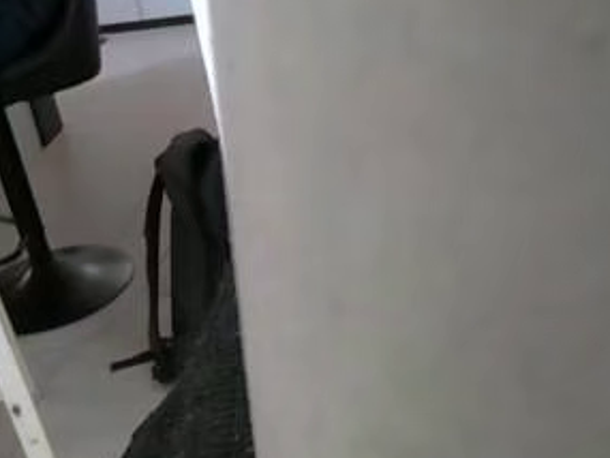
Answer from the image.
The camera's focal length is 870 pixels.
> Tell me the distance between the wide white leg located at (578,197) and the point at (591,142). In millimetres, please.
approx 4 mm
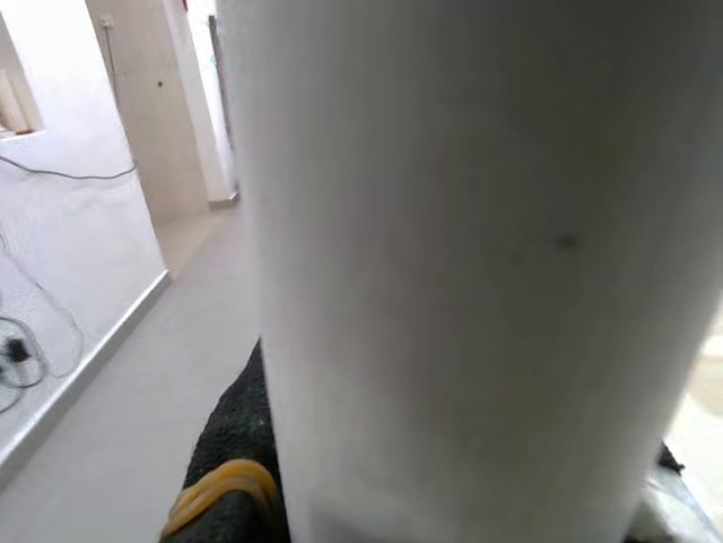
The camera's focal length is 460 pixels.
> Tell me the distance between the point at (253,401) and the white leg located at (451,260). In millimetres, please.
approx 41 mm
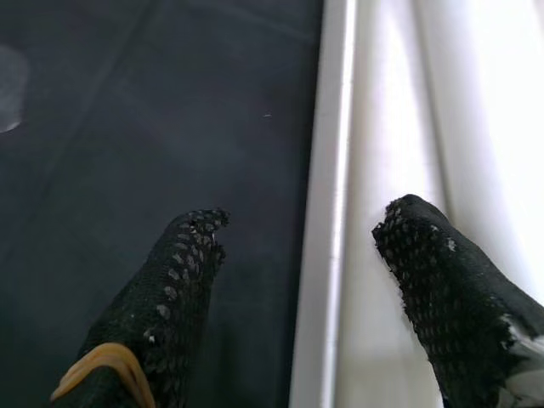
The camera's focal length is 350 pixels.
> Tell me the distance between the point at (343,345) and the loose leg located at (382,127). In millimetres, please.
approx 73 mm
